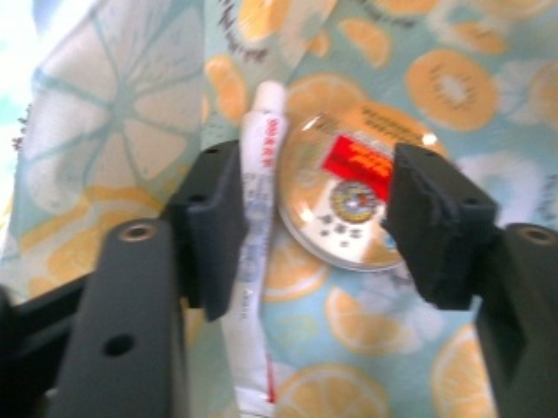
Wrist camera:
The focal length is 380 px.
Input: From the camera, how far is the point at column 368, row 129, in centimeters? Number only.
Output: 15.5
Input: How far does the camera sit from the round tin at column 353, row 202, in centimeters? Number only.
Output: 14.5
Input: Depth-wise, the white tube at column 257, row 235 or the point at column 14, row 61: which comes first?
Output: white tube at column 257, row 235
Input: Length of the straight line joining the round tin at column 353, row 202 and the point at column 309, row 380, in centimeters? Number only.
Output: 7.1
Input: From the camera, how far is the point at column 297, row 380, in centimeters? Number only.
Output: 14.6
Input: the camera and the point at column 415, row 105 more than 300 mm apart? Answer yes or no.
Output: No.
